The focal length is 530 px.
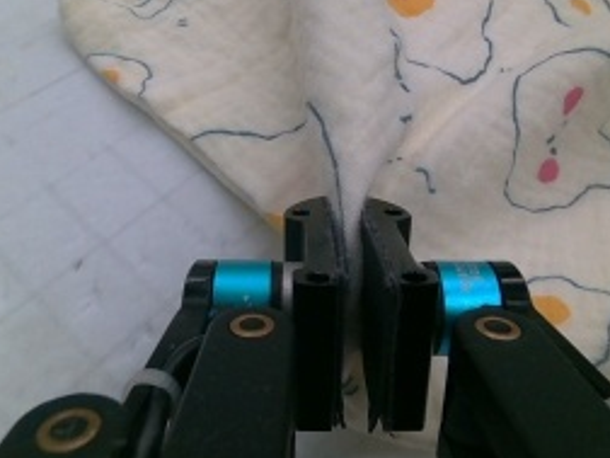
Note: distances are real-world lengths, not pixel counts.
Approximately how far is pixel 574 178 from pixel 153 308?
0.124 meters

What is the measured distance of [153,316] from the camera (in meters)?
0.124

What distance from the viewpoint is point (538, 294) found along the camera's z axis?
0.122 metres

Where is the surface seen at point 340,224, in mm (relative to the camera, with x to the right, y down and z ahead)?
(7, -1, 107)

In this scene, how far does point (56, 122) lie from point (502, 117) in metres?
0.129

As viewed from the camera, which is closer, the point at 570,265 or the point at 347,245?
the point at 347,245

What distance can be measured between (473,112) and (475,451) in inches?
4.09

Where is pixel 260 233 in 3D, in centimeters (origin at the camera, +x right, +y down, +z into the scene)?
(-1.1, 0.1, 13.2)

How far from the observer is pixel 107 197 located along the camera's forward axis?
0.139m

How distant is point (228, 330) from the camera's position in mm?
70

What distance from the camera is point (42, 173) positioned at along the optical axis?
0.463 ft

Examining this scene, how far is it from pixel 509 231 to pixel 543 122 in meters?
0.039

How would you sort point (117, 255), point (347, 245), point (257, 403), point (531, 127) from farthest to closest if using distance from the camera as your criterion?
point (531, 127) > point (117, 255) > point (347, 245) > point (257, 403)

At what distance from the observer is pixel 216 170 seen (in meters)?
0.146

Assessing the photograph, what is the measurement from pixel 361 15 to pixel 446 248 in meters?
0.076

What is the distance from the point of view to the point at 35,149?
5.71 inches

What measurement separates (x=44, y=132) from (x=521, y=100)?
0.455ft

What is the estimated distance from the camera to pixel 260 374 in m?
0.062

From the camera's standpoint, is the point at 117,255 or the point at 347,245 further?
the point at 117,255

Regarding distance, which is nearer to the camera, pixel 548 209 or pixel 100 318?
pixel 100 318

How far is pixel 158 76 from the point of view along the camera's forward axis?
0.538ft

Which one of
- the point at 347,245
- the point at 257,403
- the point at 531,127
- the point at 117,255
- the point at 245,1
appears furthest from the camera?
the point at 245,1

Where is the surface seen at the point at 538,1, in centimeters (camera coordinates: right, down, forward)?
(9.0, -8.8, 20.2)
